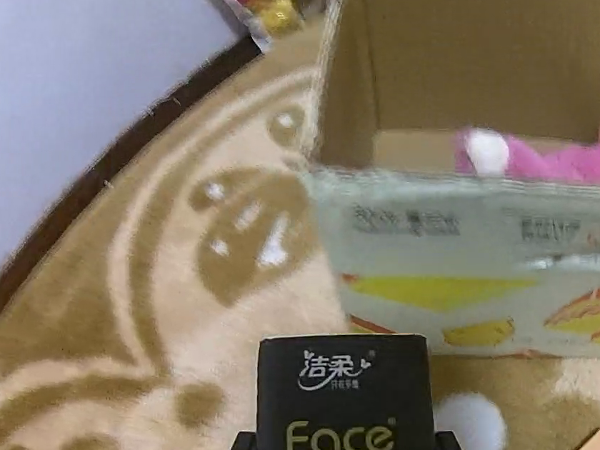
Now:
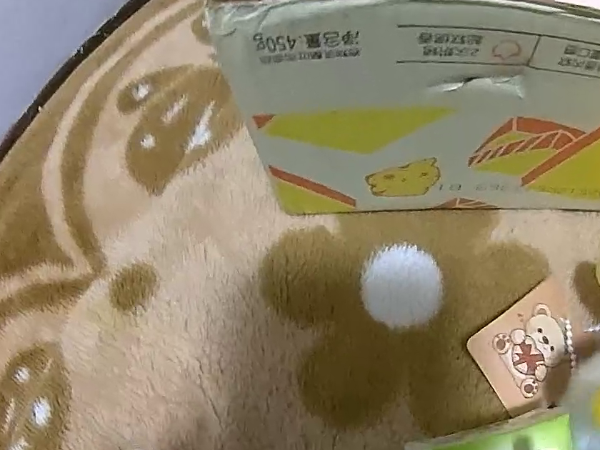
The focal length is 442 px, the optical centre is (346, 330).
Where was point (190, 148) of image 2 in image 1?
[263, 265]
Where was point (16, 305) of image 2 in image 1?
[74, 391]
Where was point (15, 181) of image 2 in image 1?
[78, 260]
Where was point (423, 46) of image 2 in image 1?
[523, 229]
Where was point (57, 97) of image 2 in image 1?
[126, 177]
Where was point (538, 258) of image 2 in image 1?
[598, 409]
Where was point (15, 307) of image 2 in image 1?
[72, 393]
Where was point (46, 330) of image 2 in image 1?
[103, 423]
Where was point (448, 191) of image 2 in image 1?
[518, 344]
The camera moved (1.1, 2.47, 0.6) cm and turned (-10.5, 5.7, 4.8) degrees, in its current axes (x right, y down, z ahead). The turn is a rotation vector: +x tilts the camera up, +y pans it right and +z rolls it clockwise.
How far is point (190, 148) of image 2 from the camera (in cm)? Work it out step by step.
Match in image 1: (263, 265)
Lens distortion: too large to triangulate
Depth by eye ~ 20.8 cm
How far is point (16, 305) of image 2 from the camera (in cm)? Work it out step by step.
Match in image 1: (74, 391)
Lens distortion: too large to triangulate
Depth by eye ~ 19.7 cm
